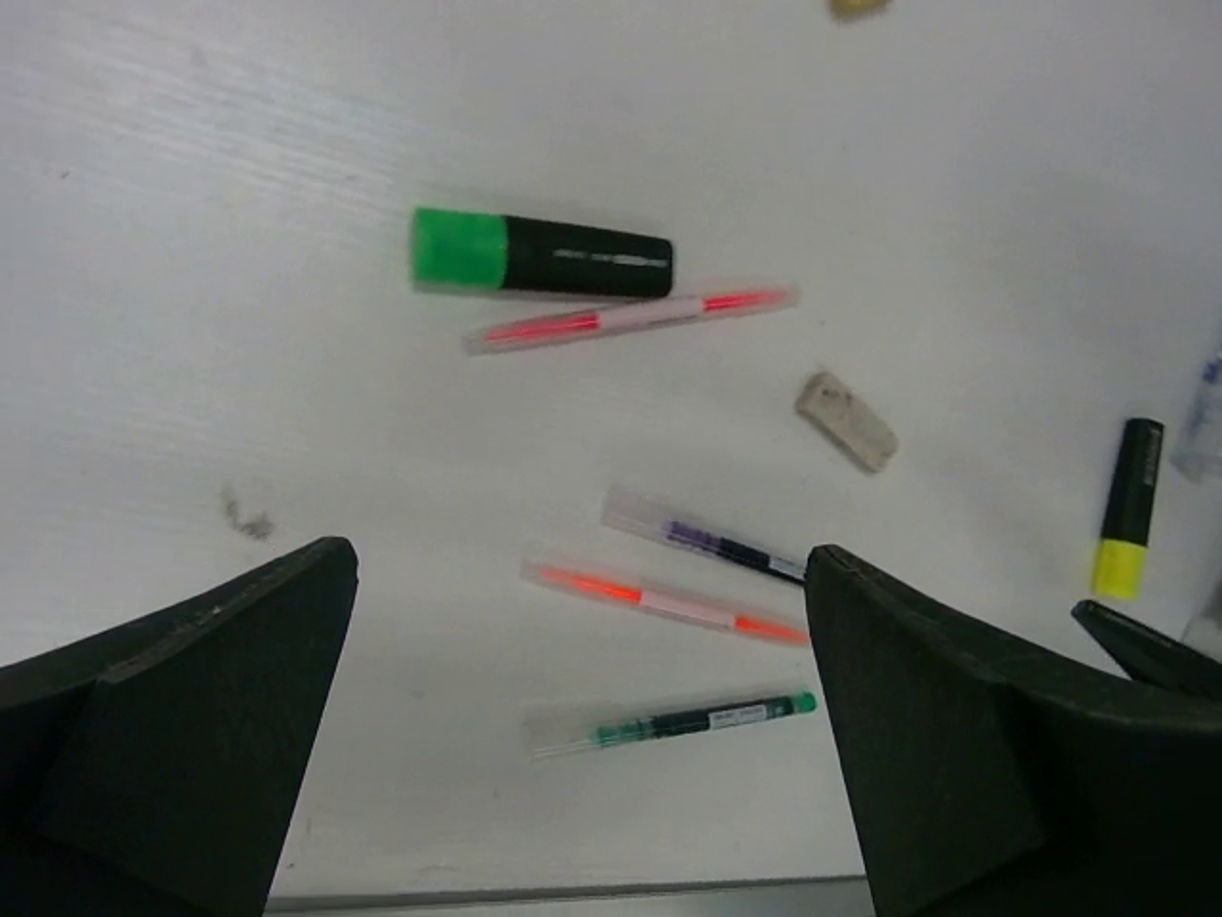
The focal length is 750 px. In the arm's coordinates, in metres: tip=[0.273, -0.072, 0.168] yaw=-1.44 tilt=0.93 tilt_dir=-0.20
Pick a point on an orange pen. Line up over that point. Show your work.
Orange pen: at (655, 600)
Where the gripper would land: (433, 505)
Error right in the image ≈ 0.094 m
Error up in the image ≈ -0.043 m
Image right, in the arm's axes = (cos(yaw), sin(yaw)) = (cos(-1.44), sin(-1.44)) = (0.130, -0.991)
Image up, in the arm's axes = (-sin(yaw), cos(yaw)) = (0.991, 0.130)
Move = error right × image right + error up × image up = 0.094 × (0.130, -0.991) + (-0.043) × (0.991, 0.130) = (-0.030, -0.099) m
Goal = tip + move = (0.273, -0.072) + (-0.030, -0.099) = (0.243, -0.171) m
Length of the move = √((-0.030)² + (-0.099)²) = 0.103 m
Already lined up (within 0.02 m)? 0.103 ≥ 0.02, so no
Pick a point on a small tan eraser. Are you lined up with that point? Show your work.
Small tan eraser: at (829, 402)
Where the gripper would land: (433, 505)
Error right in the image ≈ 0.175 m
Error up in the image ≈ 0.045 m
Image right, in the arm's axes = (cos(yaw), sin(yaw)) = (cos(-1.44), sin(-1.44)) = (0.130, -0.991)
Image up, in the arm's axes = (-sin(yaw), cos(yaw)) = (0.991, 0.130)
Move = error right × image right + error up × image up = 0.175 × (0.130, -0.991) + 0.045 × (0.991, 0.130) = (0.067, -0.168) m
Goal = tip + move = (0.273, -0.072) + (0.067, -0.168) = (0.340, -0.240) m
Length of the move = √(0.067² + (-0.168)²) = 0.181 m
Lined up (within 0.02 m)? 0.181 ≥ 0.02, so no
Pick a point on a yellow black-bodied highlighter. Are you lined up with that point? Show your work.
Yellow black-bodied highlighter: at (1135, 478)
Where the gripper would land: (433, 505)
Error right in the image ≈ 0.390 m
Error up in the image ≈ 0.008 m
Image right, in the arm's axes = (cos(yaw), sin(yaw)) = (cos(-1.44), sin(-1.44)) = (0.130, -0.991)
Image up, in the arm's axes = (-sin(yaw), cos(yaw)) = (0.991, 0.130)
Move = error right × image right + error up × image up = 0.390 × (0.130, -0.991) + 0.008 × (0.991, 0.130) = (0.059, -0.385) m
Goal = tip + move = (0.273, -0.072) + (0.059, -0.385) = (0.332, -0.457) m
Length of the move = √(0.059² + (-0.385)²) = 0.389 m
Lined up (within 0.02 m)? 0.389 ≥ 0.02, so no
